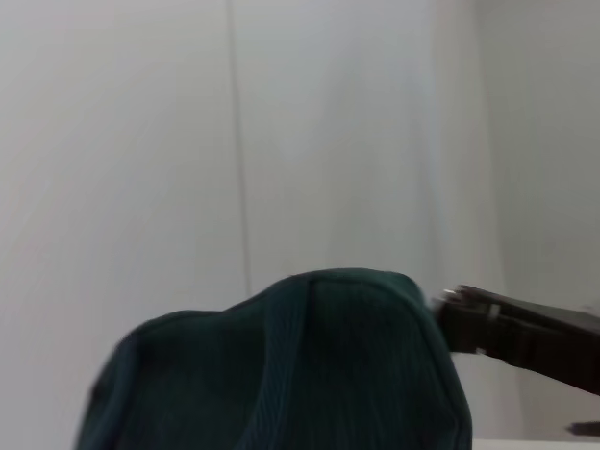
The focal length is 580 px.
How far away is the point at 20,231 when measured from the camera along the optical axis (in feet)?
1.64

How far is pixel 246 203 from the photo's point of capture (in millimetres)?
754

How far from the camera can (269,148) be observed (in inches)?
31.96

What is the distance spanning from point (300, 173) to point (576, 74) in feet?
3.78

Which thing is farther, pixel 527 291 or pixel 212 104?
pixel 527 291

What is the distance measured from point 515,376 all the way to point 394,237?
31.91 inches

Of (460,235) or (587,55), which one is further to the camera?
(587,55)

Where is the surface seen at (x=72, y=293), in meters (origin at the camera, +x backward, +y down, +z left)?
(-0.531, 0.062, 0.206)

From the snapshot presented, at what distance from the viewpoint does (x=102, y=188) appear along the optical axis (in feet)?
1.88

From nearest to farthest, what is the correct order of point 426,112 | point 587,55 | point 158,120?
point 158,120, point 426,112, point 587,55

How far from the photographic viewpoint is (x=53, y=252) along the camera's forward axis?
521 millimetres

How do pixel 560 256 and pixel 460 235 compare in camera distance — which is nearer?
pixel 460 235

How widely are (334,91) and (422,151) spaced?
37.1cm

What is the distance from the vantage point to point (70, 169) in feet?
1.80

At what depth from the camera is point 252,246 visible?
0.75 meters

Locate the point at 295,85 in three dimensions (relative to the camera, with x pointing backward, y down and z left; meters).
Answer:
(-0.886, -0.211, 0.007)

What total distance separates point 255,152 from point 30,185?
1.079 feet

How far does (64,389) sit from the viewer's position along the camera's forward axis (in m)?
0.51

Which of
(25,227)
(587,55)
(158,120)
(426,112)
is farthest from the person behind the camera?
(587,55)

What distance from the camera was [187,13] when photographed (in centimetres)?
71.0

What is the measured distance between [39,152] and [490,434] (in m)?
1.26

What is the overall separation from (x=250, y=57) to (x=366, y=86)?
0.34 metres

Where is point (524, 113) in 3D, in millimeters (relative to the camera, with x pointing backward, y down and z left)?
(-1711, -320, -645)
